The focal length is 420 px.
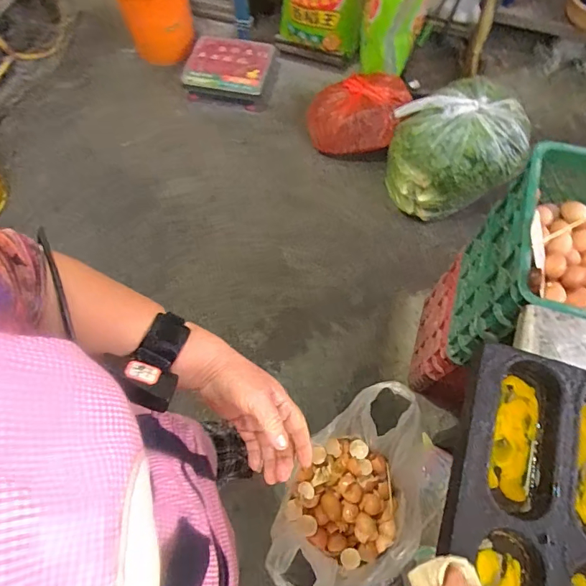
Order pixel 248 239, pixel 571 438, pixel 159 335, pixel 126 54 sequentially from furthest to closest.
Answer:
pixel 126 54 → pixel 248 239 → pixel 571 438 → pixel 159 335

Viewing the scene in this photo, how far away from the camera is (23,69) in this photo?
171.1cm

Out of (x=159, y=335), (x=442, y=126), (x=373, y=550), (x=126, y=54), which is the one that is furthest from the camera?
(x=126, y=54)

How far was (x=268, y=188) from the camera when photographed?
1676 millimetres

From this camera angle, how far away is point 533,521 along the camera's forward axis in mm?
466

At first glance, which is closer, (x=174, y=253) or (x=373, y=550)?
(x=373, y=550)

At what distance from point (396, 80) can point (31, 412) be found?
1775mm

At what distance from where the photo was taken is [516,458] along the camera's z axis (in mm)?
521

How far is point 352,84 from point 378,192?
43.7 cm

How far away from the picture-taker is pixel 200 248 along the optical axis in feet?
5.120

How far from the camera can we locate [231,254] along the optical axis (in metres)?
1.538

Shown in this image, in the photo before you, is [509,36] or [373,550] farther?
[509,36]

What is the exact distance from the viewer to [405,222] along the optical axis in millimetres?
1558

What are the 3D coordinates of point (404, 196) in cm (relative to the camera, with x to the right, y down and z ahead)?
(40.5, -35.0, 153.5)

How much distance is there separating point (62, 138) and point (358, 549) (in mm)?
1800

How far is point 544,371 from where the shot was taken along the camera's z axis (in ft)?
1.758

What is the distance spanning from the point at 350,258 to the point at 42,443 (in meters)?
1.358

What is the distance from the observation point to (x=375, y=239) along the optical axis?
1.546 m

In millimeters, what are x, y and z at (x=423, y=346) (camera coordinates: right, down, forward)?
(381, 156, 1237)

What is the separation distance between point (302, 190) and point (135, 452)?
4.905 feet

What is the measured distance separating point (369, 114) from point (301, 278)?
0.668 m

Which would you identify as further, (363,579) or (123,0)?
(123,0)

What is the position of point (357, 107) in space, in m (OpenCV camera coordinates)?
(0.245, -0.706, 1.611)
